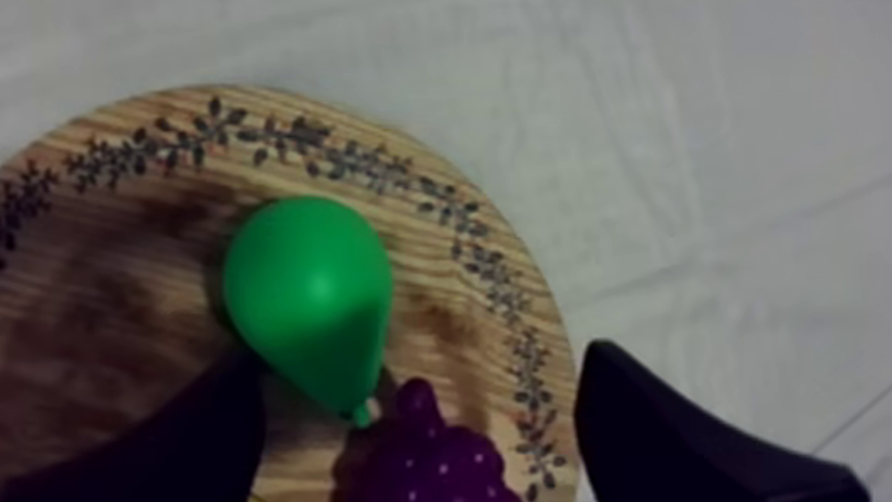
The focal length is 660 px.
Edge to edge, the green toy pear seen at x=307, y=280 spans 2.4 in.
